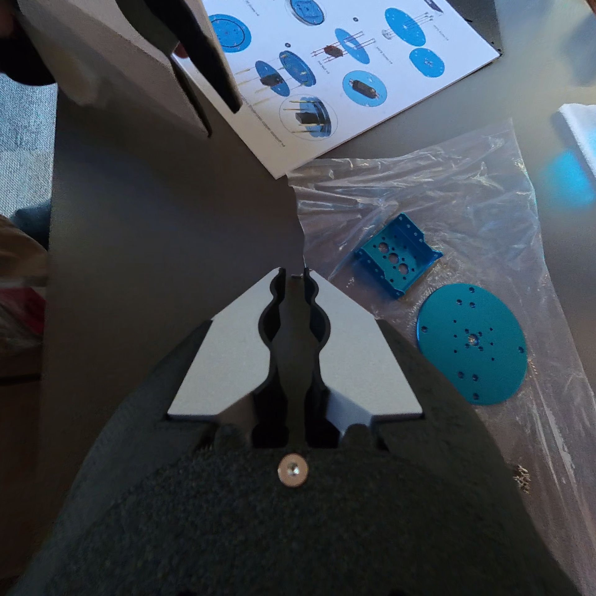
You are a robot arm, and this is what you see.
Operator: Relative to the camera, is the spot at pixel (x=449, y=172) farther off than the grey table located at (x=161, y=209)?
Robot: Yes
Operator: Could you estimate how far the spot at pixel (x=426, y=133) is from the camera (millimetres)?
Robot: 213 mm
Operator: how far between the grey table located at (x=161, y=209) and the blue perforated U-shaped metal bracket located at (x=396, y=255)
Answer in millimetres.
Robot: 158 mm
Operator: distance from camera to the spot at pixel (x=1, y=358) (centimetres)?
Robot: 12.3 cm
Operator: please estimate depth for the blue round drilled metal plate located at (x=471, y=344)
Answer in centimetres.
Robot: 16.7 cm
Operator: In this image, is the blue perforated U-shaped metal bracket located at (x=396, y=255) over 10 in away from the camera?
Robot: No
